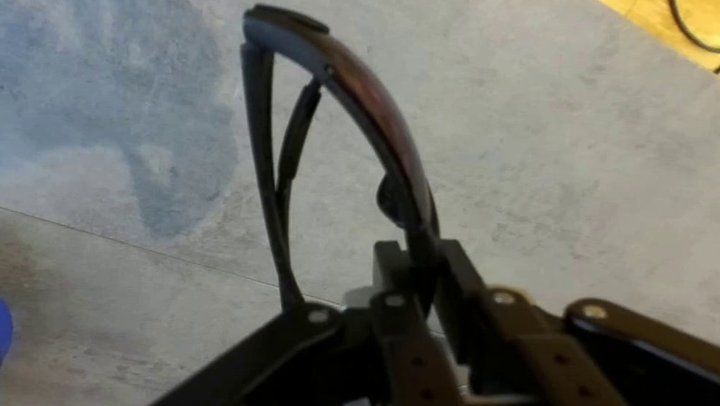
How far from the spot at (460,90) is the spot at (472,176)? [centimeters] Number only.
5.4
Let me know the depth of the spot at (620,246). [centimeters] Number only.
37.4
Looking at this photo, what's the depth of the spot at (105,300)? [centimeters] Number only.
31.4
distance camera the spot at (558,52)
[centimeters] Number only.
29.3
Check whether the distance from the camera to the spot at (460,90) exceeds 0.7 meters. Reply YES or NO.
NO
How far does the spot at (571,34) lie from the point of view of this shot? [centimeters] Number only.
28.9
